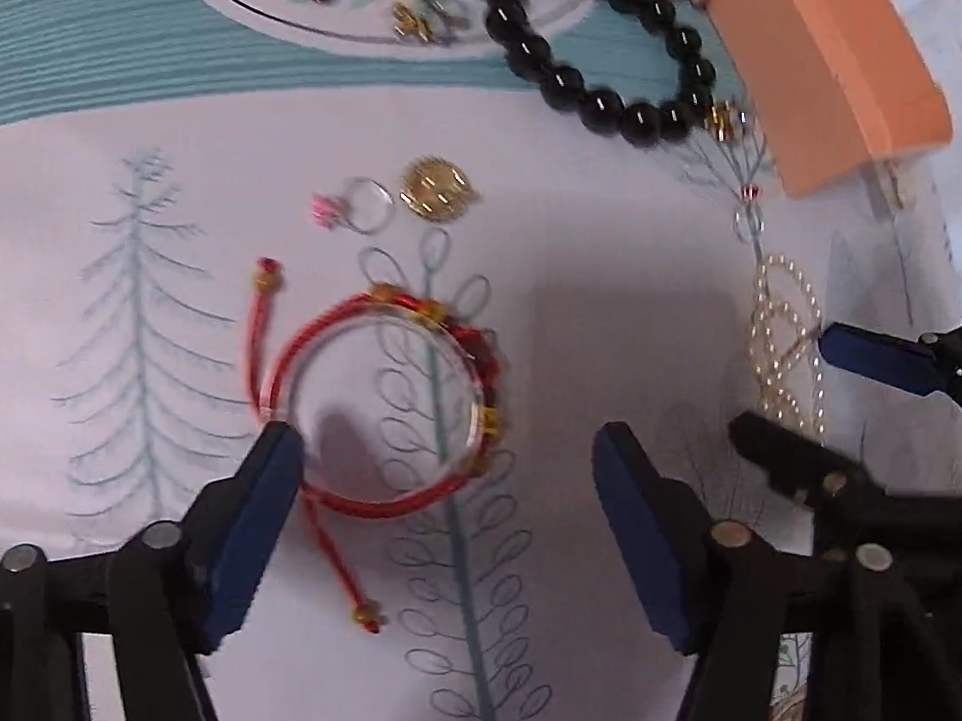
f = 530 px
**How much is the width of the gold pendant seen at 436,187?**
2.2 centimeters

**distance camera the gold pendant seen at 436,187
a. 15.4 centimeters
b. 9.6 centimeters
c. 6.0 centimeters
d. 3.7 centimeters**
a. 15.4 centimeters

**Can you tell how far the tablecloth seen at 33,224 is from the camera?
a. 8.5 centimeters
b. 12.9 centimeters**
b. 12.9 centimeters

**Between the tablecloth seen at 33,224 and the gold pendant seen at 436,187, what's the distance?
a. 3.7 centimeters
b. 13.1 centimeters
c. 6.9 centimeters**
b. 13.1 centimeters

